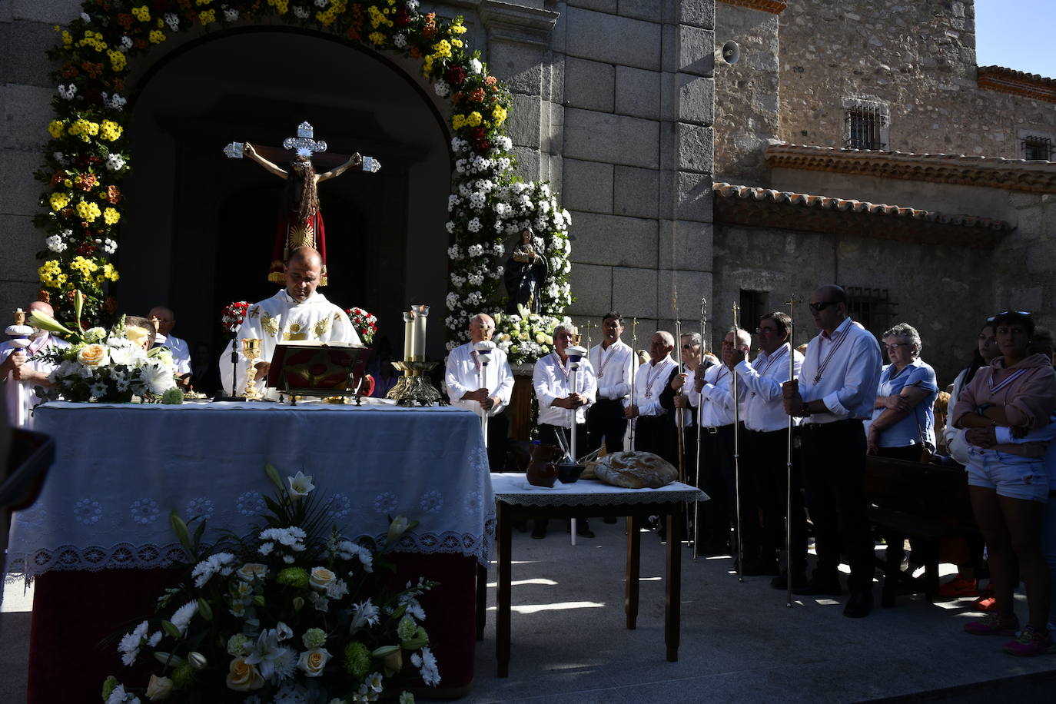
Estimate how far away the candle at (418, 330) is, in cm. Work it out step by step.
Endpoints: (417, 305), (414, 362)
Actual span: about 29.3 cm
Apparent span = sqrt((417 - 414)^2 + (362 - 305)^2) = 57 px
Focal length: about 780 px
Distance = focal length * actual span / apparent span = 780 * 29.3 / 57 = 400.9 cm
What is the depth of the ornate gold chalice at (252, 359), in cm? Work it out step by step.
Endpoints: (251, 338), (251, 399)
Actual span: about 33.0 cm
Apparent span = 399 - 338 = 61 px
Distance = focal length * actual span / apparent span = 780 * 33.0 / 61 = 422.0 cm
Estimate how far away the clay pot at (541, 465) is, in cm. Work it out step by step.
Endpoints: (541, 443), (541, 487)
Actual span: about 21.4 cm
Apparent span = 487 - 443 = 44 px
Distance = focal length * actual span / apparent span = 780 * 21.4 / 44 = 379.4 cm
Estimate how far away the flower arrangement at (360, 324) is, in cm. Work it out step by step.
Endpoints: (350, 307), (371, 345)
Actual span: about 32.3 cm
Apparent span = sqrt((371 - 350)^2 + (345 - 307)^2) = 43 px
Distance = focal length * actual span / apparent span = 780 * 32.3 / 43 = 585.9 cm
